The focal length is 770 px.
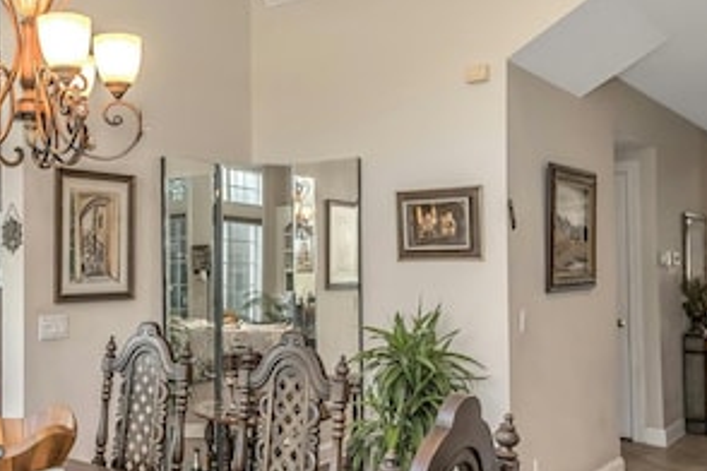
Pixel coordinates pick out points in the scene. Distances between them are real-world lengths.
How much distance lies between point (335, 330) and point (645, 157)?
329cm

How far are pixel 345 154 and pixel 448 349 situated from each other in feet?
4.06

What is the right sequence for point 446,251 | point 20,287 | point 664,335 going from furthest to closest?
point 664,335
point 446,251
point 20,287

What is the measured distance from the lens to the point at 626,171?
6420 mm

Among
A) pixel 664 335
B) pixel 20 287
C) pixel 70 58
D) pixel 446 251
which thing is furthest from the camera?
pixel 664 335

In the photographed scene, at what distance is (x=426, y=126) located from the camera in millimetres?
4140

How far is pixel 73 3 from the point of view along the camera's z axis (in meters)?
3.58

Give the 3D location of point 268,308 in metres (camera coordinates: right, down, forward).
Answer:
(-0.50, 0.42, 4.33)

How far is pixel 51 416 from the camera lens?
204 cm

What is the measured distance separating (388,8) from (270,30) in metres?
0.82

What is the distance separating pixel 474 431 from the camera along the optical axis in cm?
132

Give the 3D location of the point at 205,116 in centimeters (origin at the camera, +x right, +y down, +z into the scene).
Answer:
(-87, -69, 436)

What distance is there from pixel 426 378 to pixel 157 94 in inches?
79.6

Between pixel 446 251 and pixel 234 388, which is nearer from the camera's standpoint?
pixel 234 388

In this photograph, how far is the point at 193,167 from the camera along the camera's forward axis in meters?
4.20

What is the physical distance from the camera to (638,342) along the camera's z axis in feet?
20.6

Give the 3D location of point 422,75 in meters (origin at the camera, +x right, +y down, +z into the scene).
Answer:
(0.34, -0.85, 4.17)

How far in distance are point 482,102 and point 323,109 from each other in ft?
3.21

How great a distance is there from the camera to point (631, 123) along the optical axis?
586 cm

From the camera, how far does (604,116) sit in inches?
207

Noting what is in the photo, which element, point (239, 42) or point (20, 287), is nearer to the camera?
point (20, 287)

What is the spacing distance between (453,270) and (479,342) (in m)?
0.38
